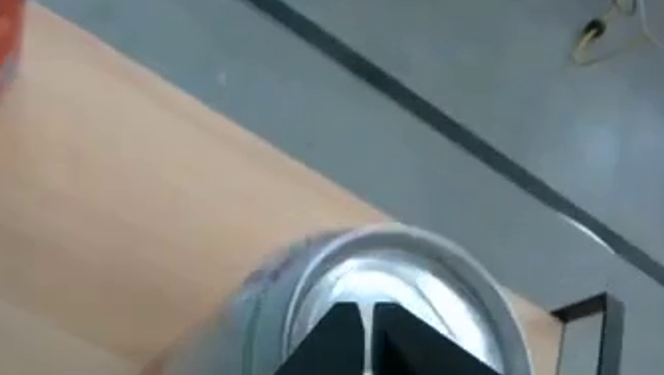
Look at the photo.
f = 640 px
How much distance separates the camera from the point at (561,241)?
[1] 12 ft [2] 23 ft [3] 6 ft
3
How much distance separates the camera from the point at (631,20)?
[1] 6 ft [2] 8 ft [3] 17 ft [4] 12 ft
2
How much distance separates the camera from the point at (102,4)?
[1] 2 ft [2] 5 ft [3] 10 ft
2
